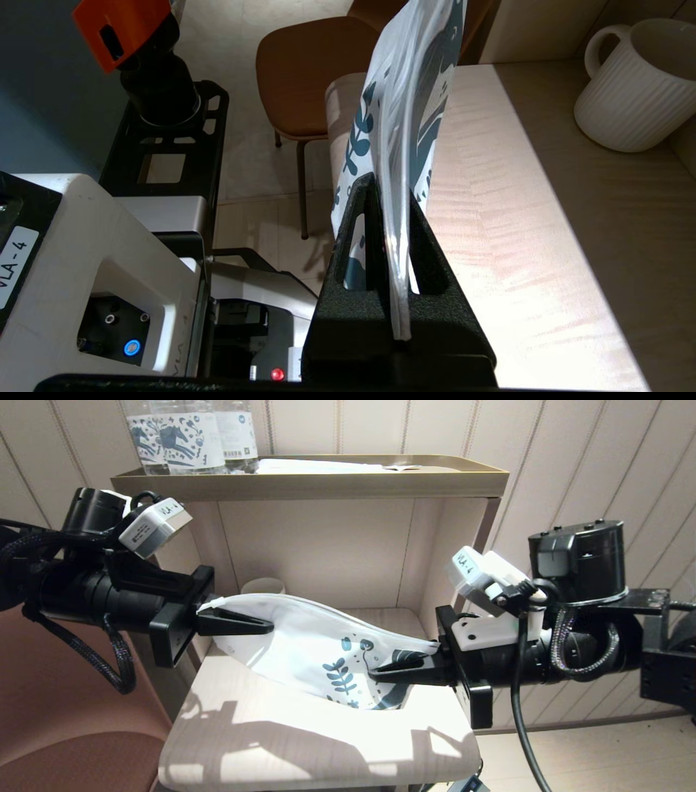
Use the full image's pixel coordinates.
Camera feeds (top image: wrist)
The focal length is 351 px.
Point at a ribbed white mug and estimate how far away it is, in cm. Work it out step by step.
Position in the image: (633, 87)
Opposite edges: (635, 24), (635, 152)
Apparent size = 152 − 24 = 128 px
True size ≈ 12.4 cm
Depth = focal length × true size ÷ apparent size = 351 × 12.4 ÷ 128 = 34.0 cm
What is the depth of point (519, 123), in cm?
39.2
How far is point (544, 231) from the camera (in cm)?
32.2
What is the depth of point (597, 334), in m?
0.274
